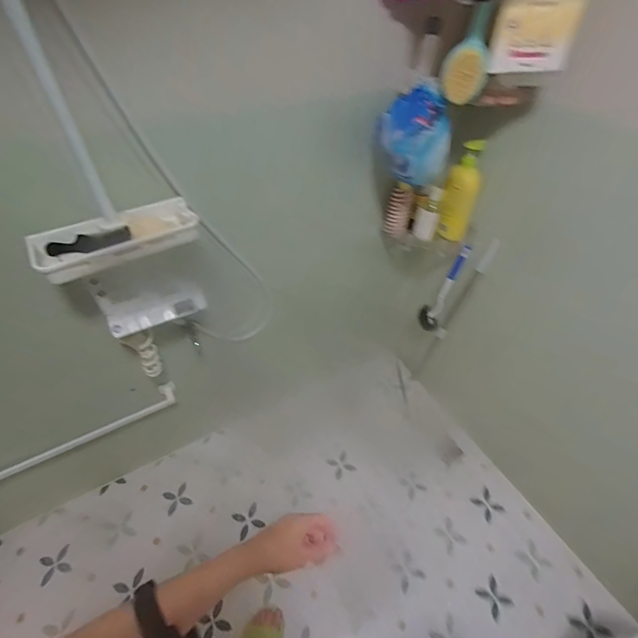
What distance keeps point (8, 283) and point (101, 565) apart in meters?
1.000

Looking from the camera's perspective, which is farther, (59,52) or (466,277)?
(466,277)

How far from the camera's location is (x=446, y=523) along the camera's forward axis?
1.245m

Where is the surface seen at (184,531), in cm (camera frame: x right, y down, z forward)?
(-46.3, 72.9, 119.0)

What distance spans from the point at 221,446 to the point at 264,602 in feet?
1.758

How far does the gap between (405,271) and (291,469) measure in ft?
2.926

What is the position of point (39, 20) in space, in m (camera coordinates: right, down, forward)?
(-0.356, -0.381, 0.439)

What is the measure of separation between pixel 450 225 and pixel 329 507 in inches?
42.01

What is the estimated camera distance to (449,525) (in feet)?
4.077

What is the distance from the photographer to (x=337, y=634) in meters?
1.044

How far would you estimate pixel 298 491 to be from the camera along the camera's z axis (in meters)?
1.325

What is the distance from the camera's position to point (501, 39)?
65.2 cm

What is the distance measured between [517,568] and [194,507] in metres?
1.123

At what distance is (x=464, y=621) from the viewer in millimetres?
1046

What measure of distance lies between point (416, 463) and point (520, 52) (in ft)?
4.174

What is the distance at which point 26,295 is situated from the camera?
73.6cm

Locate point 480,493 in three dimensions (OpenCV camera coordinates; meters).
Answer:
(0.612, 0.660, 1.315)

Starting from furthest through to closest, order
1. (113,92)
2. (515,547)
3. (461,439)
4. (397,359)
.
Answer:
(397,359)
(461,439)
(515,547)
(113,92)

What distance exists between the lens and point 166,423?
1556 mm

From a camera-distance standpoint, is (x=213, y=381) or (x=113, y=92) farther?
(x=213, y=381)

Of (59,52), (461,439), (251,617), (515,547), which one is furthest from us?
(461,439)

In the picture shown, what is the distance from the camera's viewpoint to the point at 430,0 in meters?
0.694

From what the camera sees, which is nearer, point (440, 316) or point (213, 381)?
point (440, 316)
